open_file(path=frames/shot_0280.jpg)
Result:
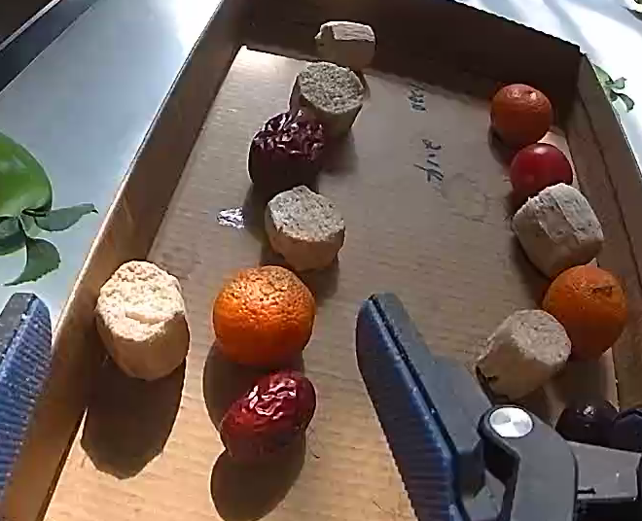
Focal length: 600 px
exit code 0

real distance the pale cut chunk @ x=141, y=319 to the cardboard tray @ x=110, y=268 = 24mm.
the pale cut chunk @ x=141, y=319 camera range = 159mm.
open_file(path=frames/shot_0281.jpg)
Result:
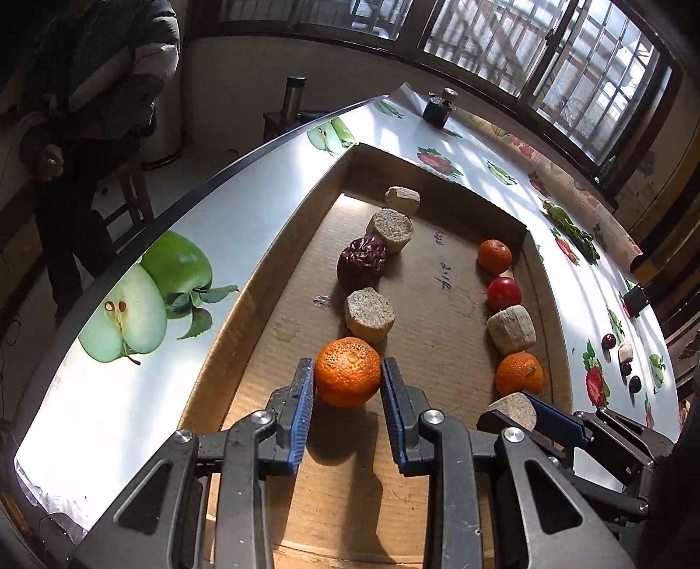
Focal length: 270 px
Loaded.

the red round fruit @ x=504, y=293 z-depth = 180mm.
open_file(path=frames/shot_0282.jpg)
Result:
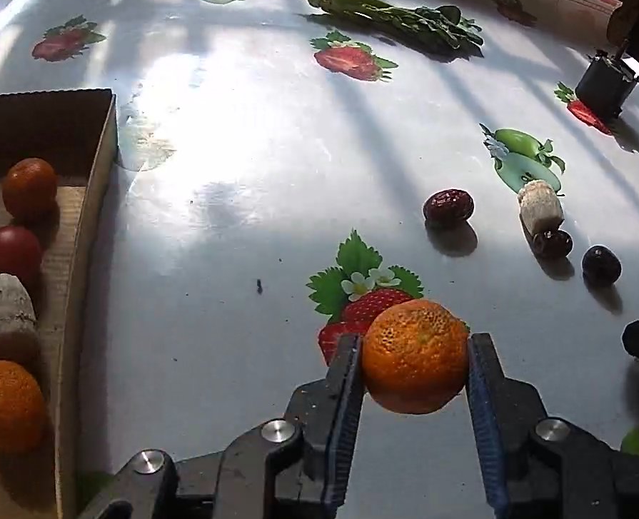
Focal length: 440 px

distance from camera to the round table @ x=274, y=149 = 265mm.
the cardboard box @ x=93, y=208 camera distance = 198mm.
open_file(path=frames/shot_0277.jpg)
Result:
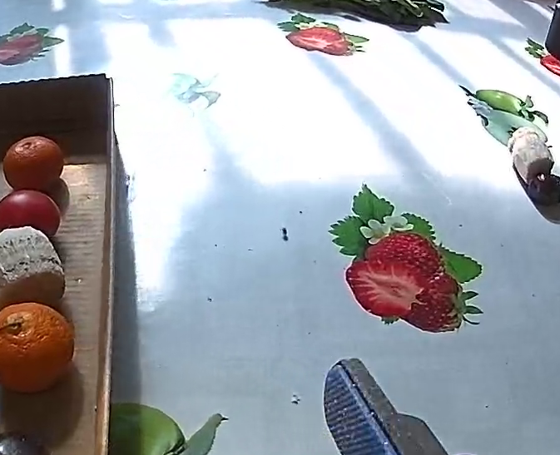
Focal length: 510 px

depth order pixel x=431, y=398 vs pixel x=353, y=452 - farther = Pixel x=431, y=398.
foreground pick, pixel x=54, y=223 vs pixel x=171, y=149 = Pixel x=54, y=223.
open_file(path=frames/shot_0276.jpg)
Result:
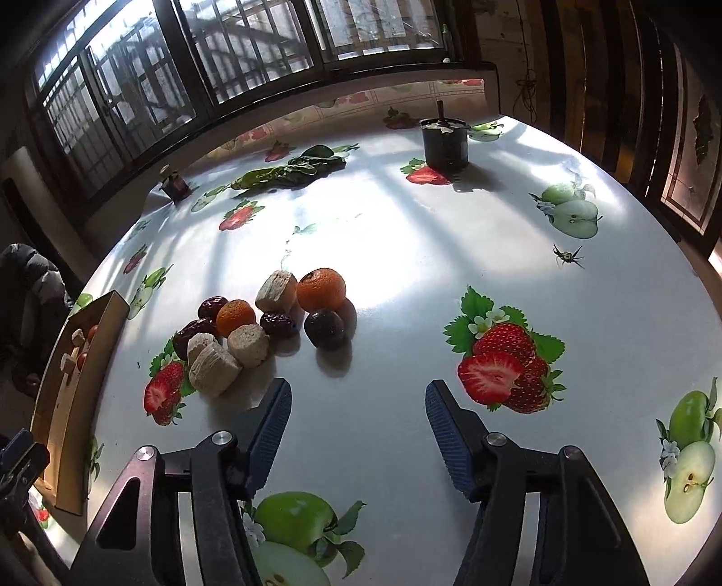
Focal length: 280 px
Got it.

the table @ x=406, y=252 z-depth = 223mm.
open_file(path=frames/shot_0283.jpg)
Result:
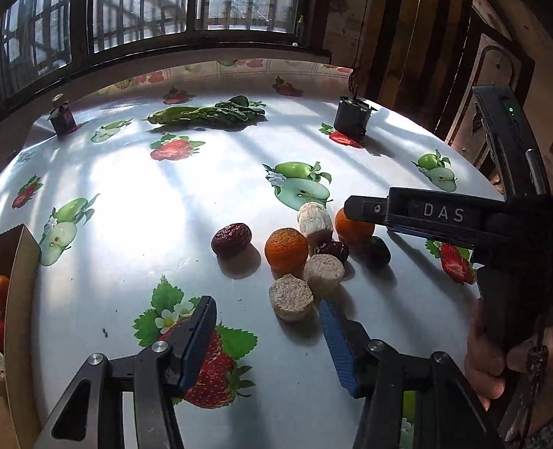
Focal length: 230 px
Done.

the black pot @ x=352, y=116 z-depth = 341mm.
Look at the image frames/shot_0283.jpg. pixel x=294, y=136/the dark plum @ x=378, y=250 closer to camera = The dark plum @ x=378, y=250.
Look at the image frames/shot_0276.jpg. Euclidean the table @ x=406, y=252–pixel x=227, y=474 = 203mm.
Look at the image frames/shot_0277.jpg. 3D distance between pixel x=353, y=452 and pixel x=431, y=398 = 118mm.
